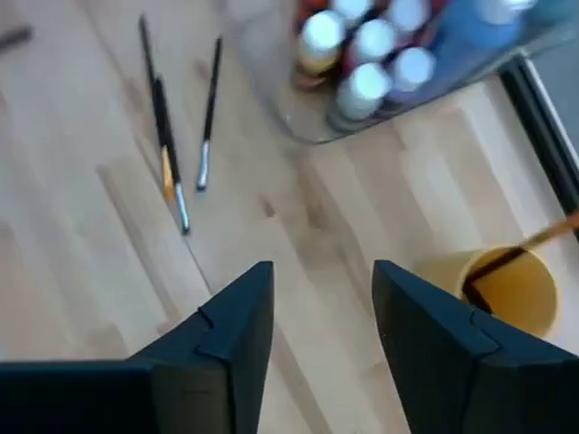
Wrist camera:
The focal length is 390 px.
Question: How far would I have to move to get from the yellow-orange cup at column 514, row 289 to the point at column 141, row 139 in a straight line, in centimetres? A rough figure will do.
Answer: 35

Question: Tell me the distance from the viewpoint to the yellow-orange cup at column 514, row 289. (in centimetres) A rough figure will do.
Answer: 33

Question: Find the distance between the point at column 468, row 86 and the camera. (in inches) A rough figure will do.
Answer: 16

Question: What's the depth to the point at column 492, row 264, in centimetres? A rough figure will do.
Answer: 32

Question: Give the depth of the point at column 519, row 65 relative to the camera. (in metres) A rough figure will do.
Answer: 0.39

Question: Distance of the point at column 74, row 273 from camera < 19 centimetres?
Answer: Nope.

